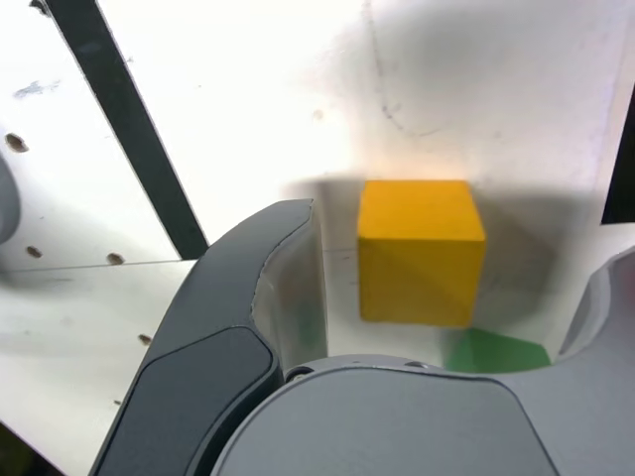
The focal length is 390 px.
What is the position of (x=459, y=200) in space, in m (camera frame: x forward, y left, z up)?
(0.136, -0.051, 0.013)

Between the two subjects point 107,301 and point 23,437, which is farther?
point 23,437

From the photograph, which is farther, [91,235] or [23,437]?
[23,437]

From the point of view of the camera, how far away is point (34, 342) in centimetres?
27.4

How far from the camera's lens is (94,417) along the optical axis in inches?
13.03

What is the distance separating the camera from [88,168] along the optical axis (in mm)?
175

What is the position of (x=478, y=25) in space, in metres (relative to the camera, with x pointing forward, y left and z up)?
(0.119, -0.051, 0.066)

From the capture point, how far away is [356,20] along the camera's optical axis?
123 millimetres

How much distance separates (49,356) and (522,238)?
31.9 centimetres

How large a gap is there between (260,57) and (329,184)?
0.055 m

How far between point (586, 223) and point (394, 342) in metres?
0.107

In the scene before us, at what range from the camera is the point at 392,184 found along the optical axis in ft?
0.494

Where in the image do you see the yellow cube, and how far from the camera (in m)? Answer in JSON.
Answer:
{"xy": [421, 248], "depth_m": 0.121}

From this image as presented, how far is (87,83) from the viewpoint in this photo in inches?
5.95

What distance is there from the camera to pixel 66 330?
257 millimetres

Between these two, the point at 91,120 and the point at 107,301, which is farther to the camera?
the point at 107,301

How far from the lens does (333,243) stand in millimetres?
177

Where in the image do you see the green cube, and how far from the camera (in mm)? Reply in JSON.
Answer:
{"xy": [496, 353], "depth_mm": 188}

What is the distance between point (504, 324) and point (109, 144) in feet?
0.661
